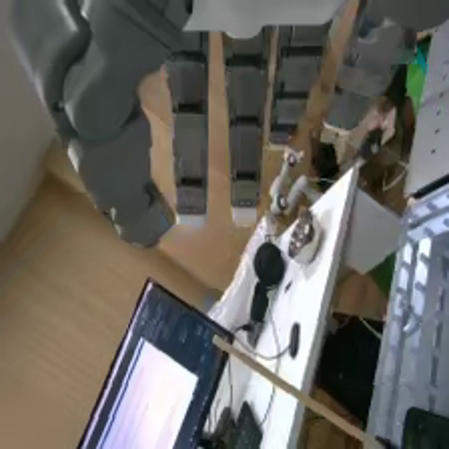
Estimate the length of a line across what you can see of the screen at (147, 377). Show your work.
True size ≈ 32.0 cm
Endpoints: (113, 363), (209, 403)
Size in the image = √((209 - 113)² + (403 - 363)²) = 104 px
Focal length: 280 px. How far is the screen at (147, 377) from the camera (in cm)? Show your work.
Depth = focal length · true size / size in the image = 280 · 32.0 / 104 = 86.2 cm
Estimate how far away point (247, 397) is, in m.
0.803
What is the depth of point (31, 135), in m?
2.107
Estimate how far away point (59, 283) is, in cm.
249.9
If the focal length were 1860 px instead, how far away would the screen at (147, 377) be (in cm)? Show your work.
Depth = focal length · true size / size in the image = 1860 · 32.0 / 104 = 572.3 cm
